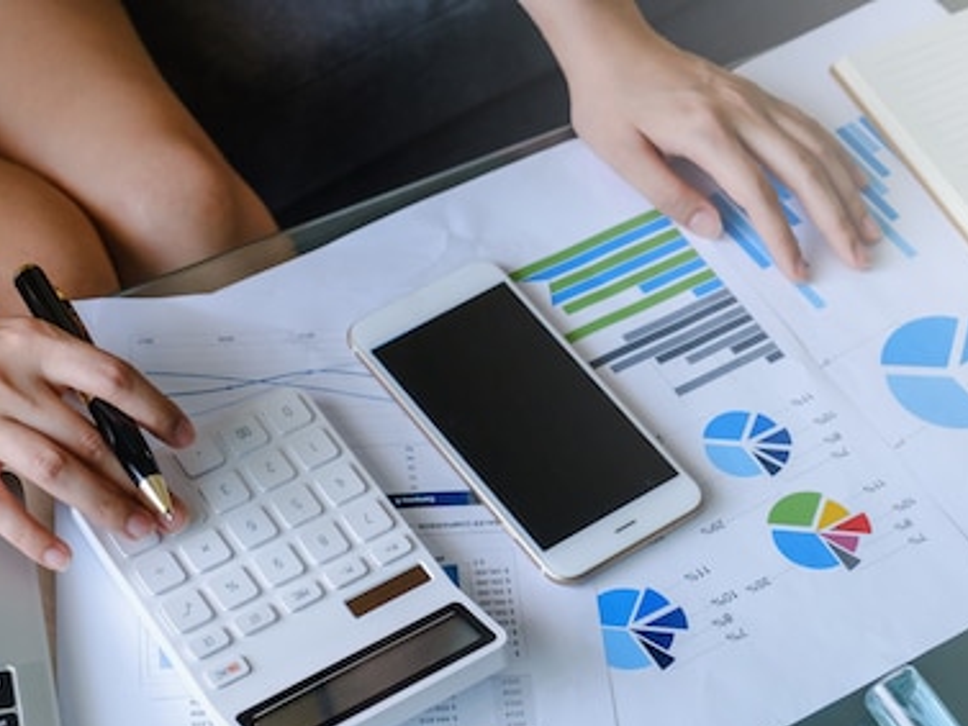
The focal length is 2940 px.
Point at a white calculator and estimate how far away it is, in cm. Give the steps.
Location: (296, 588)
Opposite edges: (183, 455), (399, 722)
Span in pixels = √((399 - 183)² + (722 - 455)²) = 343 px
True span ≈ 13.0 cm
Depth = focal length × true span / span in pixels = 2940 × 13.0 / 343 = 111.4 cm
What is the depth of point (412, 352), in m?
1.19
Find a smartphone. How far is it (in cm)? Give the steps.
Location: (525, 422)
Opposite edges: (401, 298), (645, 540)
Span in pixels = √((645 - 401)² + (540 - 298)²) = 344 px
True span ≈ 13.7 cm
Depth = focal length × true span / span in pixels = 2940 × 13.7 / 344 = 117.1 cm
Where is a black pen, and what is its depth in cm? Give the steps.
Location: (96, 406)
Opposite edges: (26, 265), (168, 519)
Span in pixels = √((168 - 26)² + (519 - 265)²) = 291 px
True span ≈ 11.1 cm
Depth = focal length × true span / span in pixels = 2940 × 11.1 / 291 = 112.1 cm
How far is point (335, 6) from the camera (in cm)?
151.2
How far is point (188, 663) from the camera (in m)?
1.09
